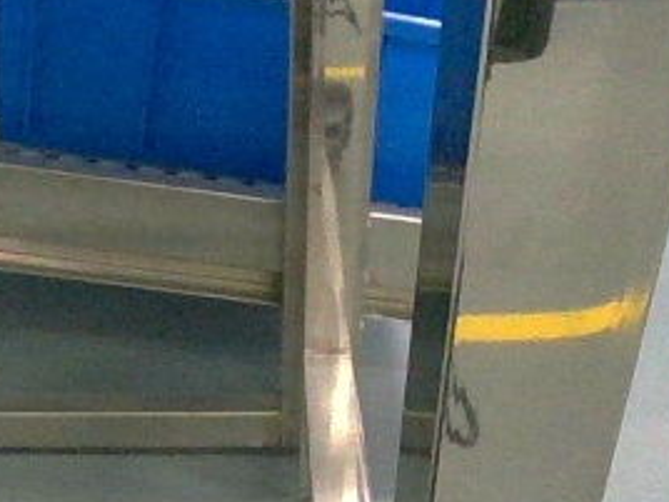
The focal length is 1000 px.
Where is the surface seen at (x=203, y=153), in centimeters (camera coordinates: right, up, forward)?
(-11.9, 8.7, 90.0)

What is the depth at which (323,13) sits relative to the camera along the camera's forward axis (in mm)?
702

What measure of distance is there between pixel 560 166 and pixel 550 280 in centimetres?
2.4

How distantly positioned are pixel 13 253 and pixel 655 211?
0.761m

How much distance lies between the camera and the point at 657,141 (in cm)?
18.3

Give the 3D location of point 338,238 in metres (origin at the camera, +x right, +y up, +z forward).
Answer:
(0.001, 0.009, 0.767)

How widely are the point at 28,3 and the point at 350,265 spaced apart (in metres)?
0.341

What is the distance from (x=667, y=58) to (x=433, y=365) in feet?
0.239

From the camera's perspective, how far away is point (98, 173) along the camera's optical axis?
2.777 feet

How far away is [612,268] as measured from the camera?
193 millimetres

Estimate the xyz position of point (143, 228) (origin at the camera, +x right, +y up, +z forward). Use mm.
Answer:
(-168, 19, 865)

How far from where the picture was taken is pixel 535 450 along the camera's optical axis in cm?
21.8

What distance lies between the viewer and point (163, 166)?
0.903m

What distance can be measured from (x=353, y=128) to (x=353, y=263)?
104 mm

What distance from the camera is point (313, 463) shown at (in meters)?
0.706

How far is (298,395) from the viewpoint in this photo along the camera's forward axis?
859mm

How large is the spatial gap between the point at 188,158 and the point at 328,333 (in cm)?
22.4

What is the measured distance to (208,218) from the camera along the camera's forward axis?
2.833 feet
